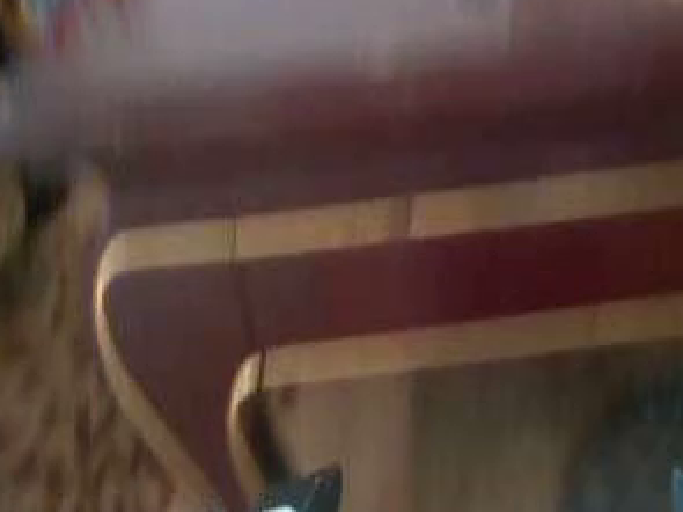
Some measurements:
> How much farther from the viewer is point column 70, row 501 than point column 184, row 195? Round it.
Close to 41 cm.
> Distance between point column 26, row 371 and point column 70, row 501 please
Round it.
It's about 21 cm.
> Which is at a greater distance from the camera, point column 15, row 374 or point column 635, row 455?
Point column 15, row 374, it's more distant.
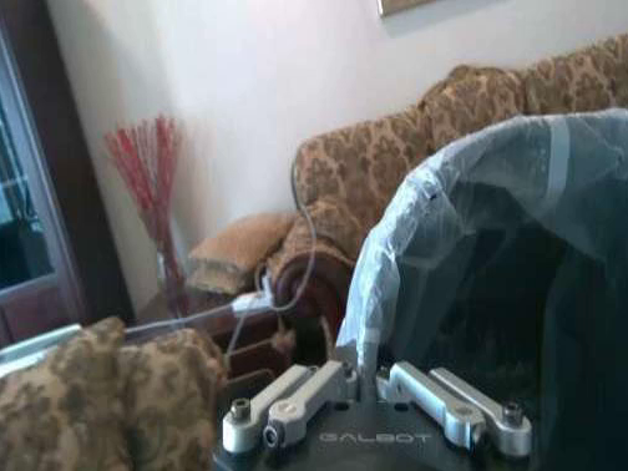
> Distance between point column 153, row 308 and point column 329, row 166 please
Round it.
It's about 114 cm.
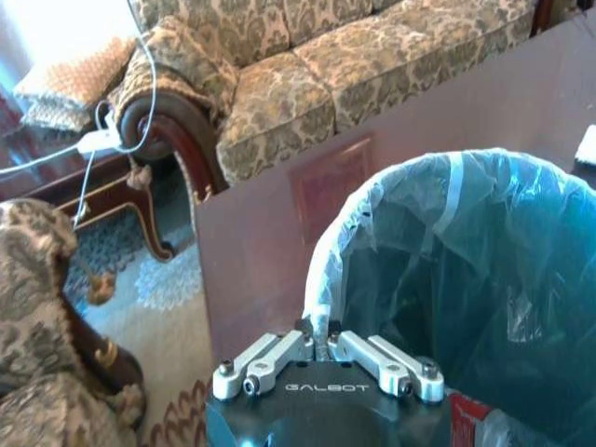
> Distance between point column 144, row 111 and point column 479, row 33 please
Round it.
It's about 154 cm.
